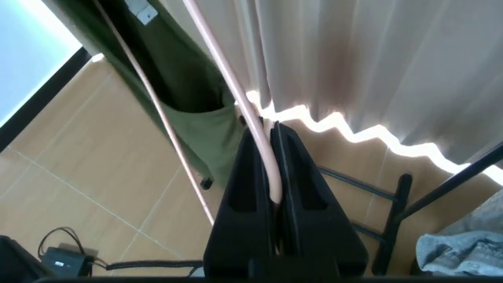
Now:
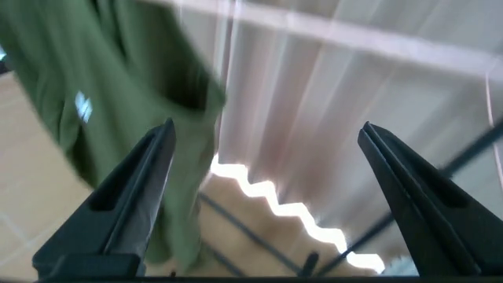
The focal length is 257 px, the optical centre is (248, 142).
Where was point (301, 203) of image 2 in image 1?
[378, 125]
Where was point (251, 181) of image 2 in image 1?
[316, 119]
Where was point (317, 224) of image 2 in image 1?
[403, 142]
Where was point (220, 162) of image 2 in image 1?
[277, 111]
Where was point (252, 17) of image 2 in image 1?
out of view
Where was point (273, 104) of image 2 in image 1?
[321, 26]
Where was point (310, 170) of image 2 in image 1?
[382, 87]
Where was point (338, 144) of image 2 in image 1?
[415, 46]
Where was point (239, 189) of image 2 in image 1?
[305, 127]
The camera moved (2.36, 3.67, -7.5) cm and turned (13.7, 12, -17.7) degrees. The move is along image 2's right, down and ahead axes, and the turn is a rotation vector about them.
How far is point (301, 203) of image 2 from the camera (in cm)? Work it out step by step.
Match in image 1: (378, 125)
Lens distortion: small
Without the rotation = (378, 125) rotated by (-13.7, -12, 17.7) degrees = (309, 216)
Disparity in y = 216 - 203 = 13 px
Pixels from centre = 216 - 142 = 74 px
Depth = (focal length · move down - pixels from centre · move ahead) / disparity = (257 · 3.67 - 74 · (-7.5)) / 13 = (943.19 - (-555)) / 13 = 1498.19 / 13 = 115.2 cm
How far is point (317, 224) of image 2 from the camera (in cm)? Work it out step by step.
Match in image 1: (403, 142)
Lens distortion: small
Without the rotation = (403, 142) rotated by (-13.7, -12, 17.7) degrees = (327, 239)
Disparity in y = 239 - 224 = 15 px
Pixels from centre = 239 - 142 = 97 px
Depth = (focal length · move down - pixels from centre · move ahead) / disparity = (257 · 3.67 - 97 · (-7.5)) / 15 = (943.19 - (-727.5)) / 15 = 1670.69 / 15 = 111.4 cm
